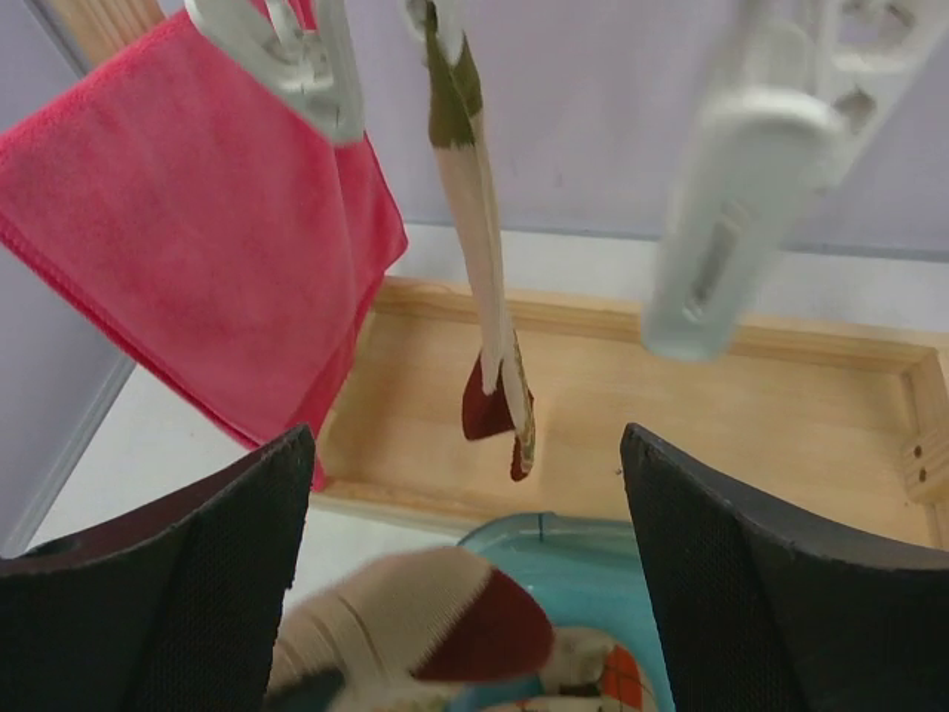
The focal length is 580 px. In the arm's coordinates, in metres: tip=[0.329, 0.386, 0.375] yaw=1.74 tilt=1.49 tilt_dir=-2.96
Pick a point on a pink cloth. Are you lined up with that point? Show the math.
Pink cloth: at (226, 244)
Going straight down, the gripper lands at: (528, 659)
Gap right in the image ≈ -0.162 m
Gap up in the image ≈ 0.196 m
Image right, in the arm's axes = (cos(yaw), sin(yaw)) = (cos(1.74), sin(1.74)) = (-0.168, 0.986)
Image up, in the arm's axes = (-sin(yaw), cos(yaw)) = (-0.986, -0.168)
Move = gap right × image right + gap up × image up = -0.162 × (-0.168, 0.986) + 0.196 × (-0.986, -0.168) = (-0.166, -0.193) m
Target = tip + move = (0.329, 0.386) + (-0.166, -0.193) = (0.163, 0.193) m
Distance to move = √((-0.166)² + (-0.193)²) = 0.255 m
Lined up (within 0.02 m)? 0.255 ≥ 0.02, so no
